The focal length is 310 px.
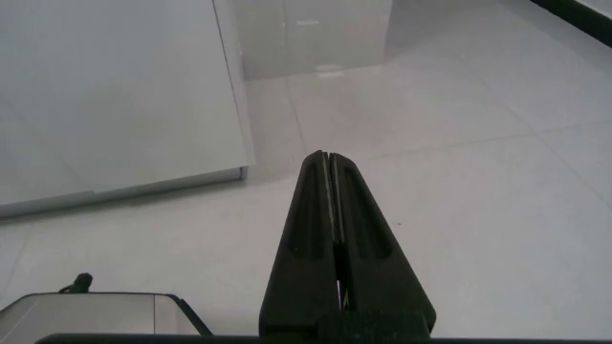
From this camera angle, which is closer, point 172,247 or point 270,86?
point 172,247

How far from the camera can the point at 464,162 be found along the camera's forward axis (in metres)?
0.937

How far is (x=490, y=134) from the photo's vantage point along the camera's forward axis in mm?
1014

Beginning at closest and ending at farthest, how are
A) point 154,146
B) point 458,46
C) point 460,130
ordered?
point 154,146, point 460,130, point 458,46

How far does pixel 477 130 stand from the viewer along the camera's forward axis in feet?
3.359

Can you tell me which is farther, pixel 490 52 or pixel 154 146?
pixel 490 52

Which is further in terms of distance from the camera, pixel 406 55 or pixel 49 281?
pixel 406 55

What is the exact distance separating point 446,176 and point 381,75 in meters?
0.511

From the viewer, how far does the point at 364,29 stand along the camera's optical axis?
3.759ft

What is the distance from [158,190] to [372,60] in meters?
0.928

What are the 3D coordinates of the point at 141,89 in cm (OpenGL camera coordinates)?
(-30.0, 15.8, -57.4)

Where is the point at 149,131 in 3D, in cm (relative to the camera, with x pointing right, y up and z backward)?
(-32.0, 9.1, -64.9)

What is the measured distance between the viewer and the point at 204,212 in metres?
0.837

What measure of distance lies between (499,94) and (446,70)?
0.217 m

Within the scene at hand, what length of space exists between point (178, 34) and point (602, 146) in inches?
49.46

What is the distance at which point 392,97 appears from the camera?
1123 millimetres

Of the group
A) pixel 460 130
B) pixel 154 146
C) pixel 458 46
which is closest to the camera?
pixel 154 146

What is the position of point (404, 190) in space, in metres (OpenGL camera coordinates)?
(0.285, -0.045, -0.874)

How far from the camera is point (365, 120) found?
1049 mm

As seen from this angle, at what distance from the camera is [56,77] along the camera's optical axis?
1.737 feet

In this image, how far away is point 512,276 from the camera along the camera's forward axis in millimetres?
723

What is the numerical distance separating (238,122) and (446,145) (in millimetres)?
665

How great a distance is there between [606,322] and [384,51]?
1.117m
